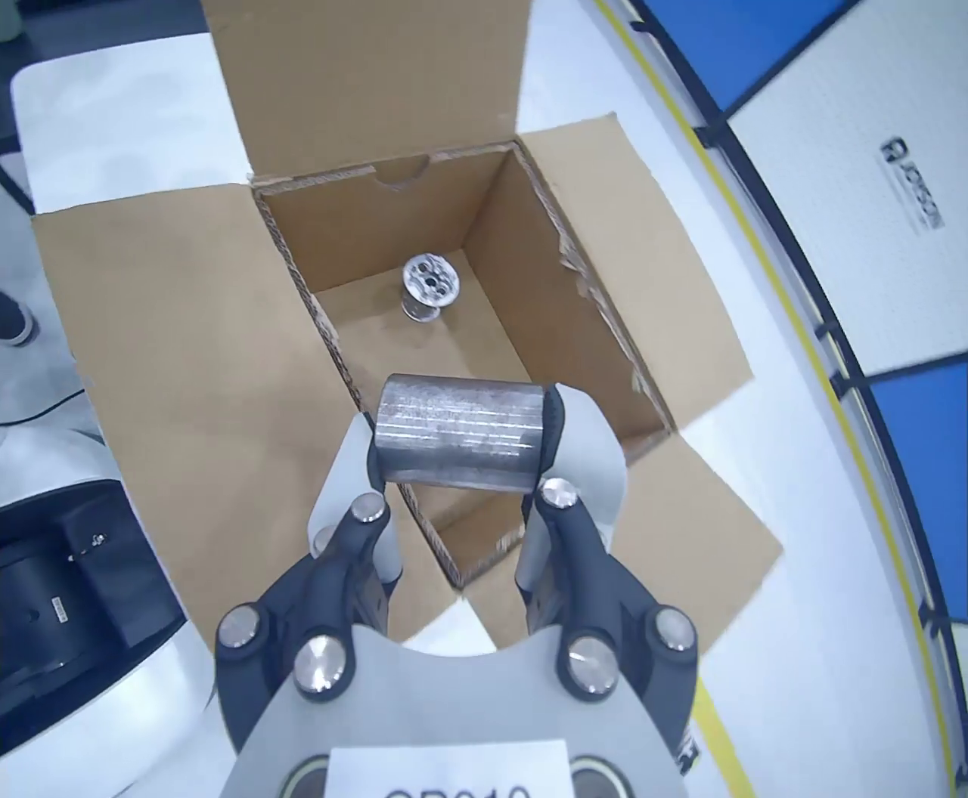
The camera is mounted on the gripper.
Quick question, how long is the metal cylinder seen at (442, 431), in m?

Approx. 0.049 meters.

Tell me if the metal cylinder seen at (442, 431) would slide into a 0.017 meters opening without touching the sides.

No.

